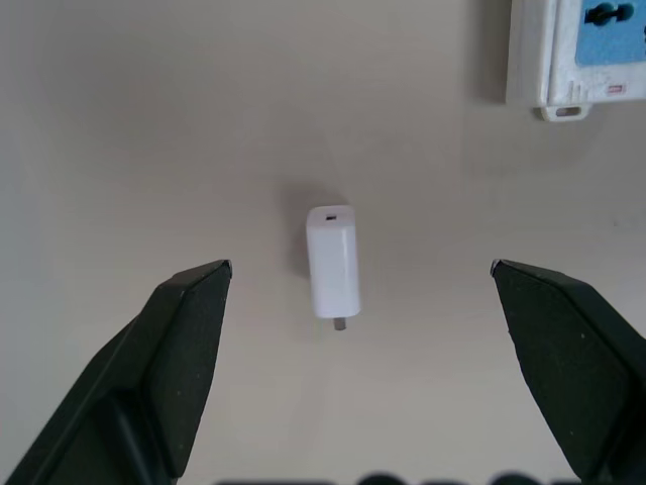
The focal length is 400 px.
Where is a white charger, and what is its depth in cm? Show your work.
Pixel: (330, 224)
Opposite edges: (310, 269), (357, 266)
Size in the image = √((357 - 310)² + (269 - 266)²) = 47 px
Physical size ≈ 2.2 cm
Depth = focal length × physical size / size in the image = 400 × 2.2 / 47 = 18.7 cm
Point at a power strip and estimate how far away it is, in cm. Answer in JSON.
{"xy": [577, 51], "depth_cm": 14.8}
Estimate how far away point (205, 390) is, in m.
0.083
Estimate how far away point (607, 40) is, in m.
0.145
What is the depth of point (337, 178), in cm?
20.4
